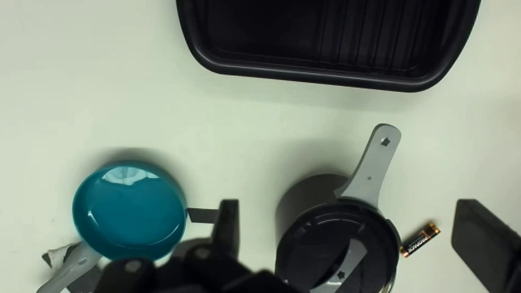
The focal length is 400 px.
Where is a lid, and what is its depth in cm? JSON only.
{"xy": [337, 256], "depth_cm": 35.6}
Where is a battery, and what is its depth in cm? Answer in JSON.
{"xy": [426, 234], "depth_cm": 44.3}
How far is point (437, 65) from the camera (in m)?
0.362
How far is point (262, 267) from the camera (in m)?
0.465
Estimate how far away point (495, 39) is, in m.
0.377
